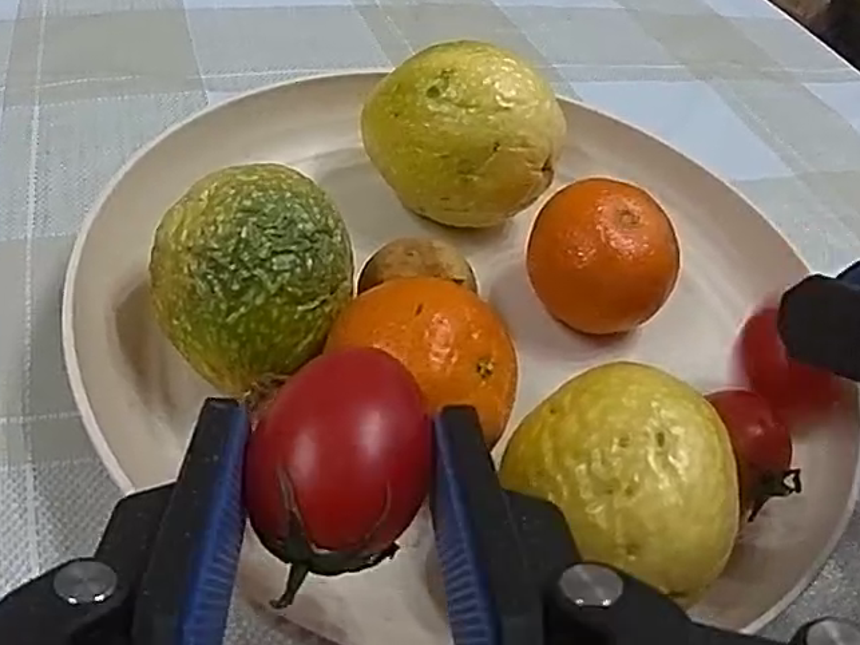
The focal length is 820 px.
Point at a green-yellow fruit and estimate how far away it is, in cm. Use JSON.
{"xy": [467, 125], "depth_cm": 21.0}
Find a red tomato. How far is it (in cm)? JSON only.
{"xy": [341, 451], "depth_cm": 10.7}
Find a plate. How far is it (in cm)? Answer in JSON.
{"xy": [385, 614], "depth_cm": 14.5}
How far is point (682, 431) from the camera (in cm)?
13.0
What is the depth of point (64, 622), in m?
0.07
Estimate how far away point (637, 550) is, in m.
0.12
